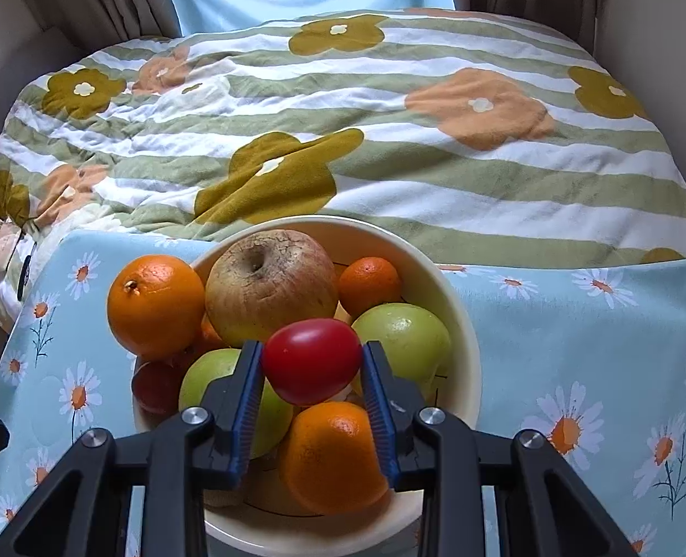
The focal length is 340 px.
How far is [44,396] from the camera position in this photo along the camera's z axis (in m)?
0.214

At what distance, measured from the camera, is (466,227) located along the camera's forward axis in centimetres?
45.1

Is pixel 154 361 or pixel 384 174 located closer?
pixel 154 361

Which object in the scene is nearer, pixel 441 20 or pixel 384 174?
pixel 384 174

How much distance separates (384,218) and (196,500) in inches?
17.35

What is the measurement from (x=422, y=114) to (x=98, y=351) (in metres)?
0.596

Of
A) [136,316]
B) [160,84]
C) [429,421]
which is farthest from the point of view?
[160,84]

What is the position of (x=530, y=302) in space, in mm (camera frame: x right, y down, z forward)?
(126, 17, 203)

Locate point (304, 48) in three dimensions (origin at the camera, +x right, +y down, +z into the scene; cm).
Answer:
(-8.6, -59.3, 72.9)

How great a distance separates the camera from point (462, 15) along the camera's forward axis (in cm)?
73.3

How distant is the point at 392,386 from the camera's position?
0.314ft

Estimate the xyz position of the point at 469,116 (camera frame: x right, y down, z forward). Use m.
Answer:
(0.234, -0.286, 0.533)

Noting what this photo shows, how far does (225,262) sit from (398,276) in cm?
9.5

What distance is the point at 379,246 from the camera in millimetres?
202

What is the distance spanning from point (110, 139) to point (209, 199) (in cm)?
51.5

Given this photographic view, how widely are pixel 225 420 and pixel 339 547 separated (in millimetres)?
108

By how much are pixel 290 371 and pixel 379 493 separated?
0.267 feet

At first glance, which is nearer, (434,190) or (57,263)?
(57,263)

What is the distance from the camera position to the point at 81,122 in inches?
28.67

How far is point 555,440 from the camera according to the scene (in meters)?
0.159

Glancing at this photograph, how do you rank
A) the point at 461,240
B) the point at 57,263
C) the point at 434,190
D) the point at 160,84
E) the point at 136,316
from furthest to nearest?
the point at 160,84 → the point at 434,190 → the point at 461,240 → the point at 57,263 → the point at 136,316

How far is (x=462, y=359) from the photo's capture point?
0.162 meters

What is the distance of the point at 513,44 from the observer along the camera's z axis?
646 millimetres
